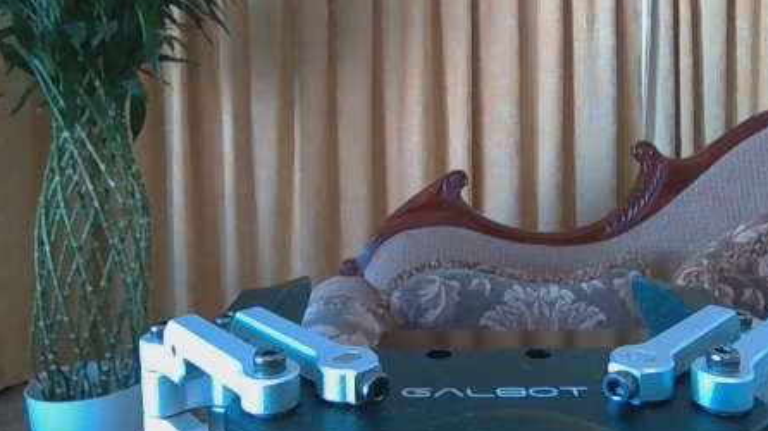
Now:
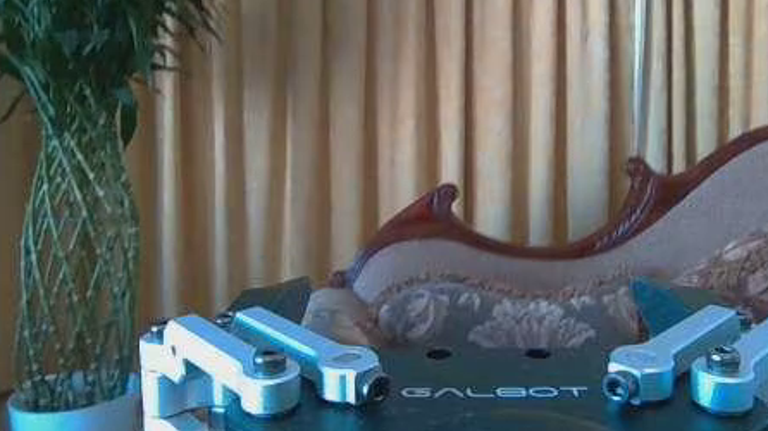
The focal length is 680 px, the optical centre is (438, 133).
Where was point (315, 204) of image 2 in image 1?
[324, 193]
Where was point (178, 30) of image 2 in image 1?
[184, 20]
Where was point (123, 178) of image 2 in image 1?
[133, 169]
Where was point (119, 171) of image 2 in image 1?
[129, 162]
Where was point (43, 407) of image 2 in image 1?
[60, 396]
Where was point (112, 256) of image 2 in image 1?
[125, 246]
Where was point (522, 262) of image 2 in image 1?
[532, 248]
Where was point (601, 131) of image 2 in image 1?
[609, 117]
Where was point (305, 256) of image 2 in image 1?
[315, 244]
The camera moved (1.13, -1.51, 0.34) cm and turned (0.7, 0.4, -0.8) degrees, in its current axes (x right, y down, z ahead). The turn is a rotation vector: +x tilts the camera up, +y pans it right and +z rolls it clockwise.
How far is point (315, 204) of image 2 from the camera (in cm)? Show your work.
Match in image 1: (324, 193)
Lens distortion: small
With the camera's turn undone = (324, 193) rotated by (-0.7, -0.4, 0.8) degrees = (318, 200)
Shift in y = 200 - 204 = -4 px, too small to triangulate
Depth ≈ 255.2 cm
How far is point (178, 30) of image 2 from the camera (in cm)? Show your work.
Match in image 1: (184, 20)
Lens distortion: small
With the camera's turn undone = (184, 20) rotated by (-0.7, -0.4, 0.8) degrees = (181, 25)
Shift in y = 25 - 30 = -5 px, too small to triangulate
Depth ≈ 250.5 cm
